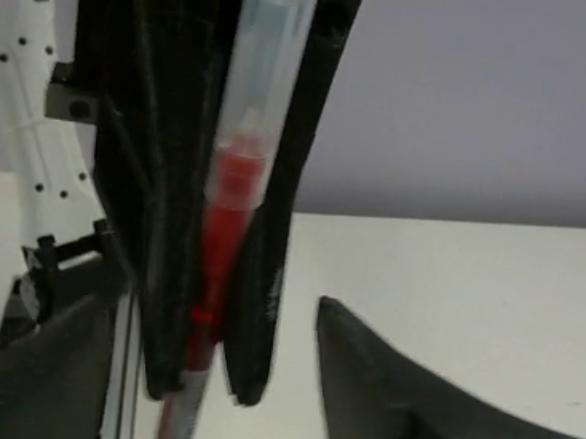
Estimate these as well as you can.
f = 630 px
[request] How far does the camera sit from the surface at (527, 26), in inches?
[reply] 30.1 inches
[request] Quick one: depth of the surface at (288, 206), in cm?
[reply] 13.5 centimeters
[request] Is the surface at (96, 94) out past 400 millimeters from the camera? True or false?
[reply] False
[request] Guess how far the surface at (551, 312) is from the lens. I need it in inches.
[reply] 29.4 inches
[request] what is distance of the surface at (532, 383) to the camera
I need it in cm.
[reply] 65.2 centimeters
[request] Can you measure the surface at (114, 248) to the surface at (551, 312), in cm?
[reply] 51.2 centimeters
